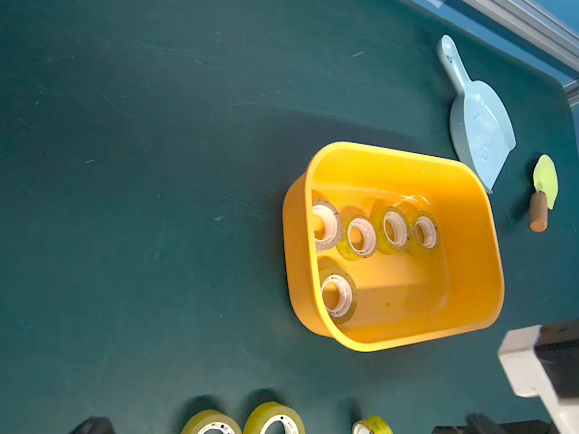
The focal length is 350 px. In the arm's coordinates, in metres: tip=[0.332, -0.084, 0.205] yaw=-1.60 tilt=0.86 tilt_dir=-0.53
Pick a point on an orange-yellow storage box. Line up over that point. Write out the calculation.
Orange-yellow storage box: at (468, 216)
Where the gripper would land: (160, 350)
Offset right in the picture ≈ 0.314 m
Offset up in the picture ≈ 0.122 m
Picture right, in the arm's axes = (cos(yaw), sin(yaw)) = (cos(-1.60), sin(-1.60)) = (-0.029, -1.000)
Picture up, in the arm's axes = (-sin(yaw), cos(yaw)) = (1.000, -0.029)
Move = offset right × picture right + offset up × picture up = 0.314 × (-0.029, -1.000) + 0.122 × (1.000, -0.029) = (0.113, -0.318) m
New position = tip + move = (0.332, -0.084) + (0.113, -0.318) = (0.445, -0.402) m
Length of the move = √(0.113² + (-0.318)²) = 0.337 m
Lined up before moving (within 0.02 m)? 0.337 ≥ 0.02, so no
